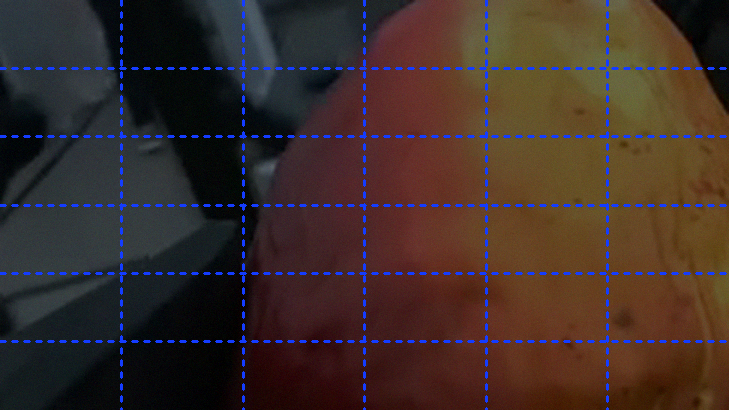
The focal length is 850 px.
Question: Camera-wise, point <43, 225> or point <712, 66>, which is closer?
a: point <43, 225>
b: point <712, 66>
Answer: b: point <712, 66>

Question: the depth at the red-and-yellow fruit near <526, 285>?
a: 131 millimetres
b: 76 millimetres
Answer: b: 76 millimetres

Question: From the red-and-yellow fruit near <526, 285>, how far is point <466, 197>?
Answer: 10 millimetres

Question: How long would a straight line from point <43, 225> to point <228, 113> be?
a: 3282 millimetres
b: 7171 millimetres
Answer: a: 3282 millimetres

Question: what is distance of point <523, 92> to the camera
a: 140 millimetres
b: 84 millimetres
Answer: b: 84 millimetres

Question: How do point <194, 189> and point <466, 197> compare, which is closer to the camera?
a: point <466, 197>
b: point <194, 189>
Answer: a: point <466, 197>

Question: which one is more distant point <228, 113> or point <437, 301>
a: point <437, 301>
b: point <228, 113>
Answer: b: point <228, 113>

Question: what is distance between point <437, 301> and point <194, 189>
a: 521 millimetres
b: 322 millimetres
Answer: a: 521 millimetres

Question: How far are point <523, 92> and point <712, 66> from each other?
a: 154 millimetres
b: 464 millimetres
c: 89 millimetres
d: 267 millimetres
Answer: b: 464 millimetres

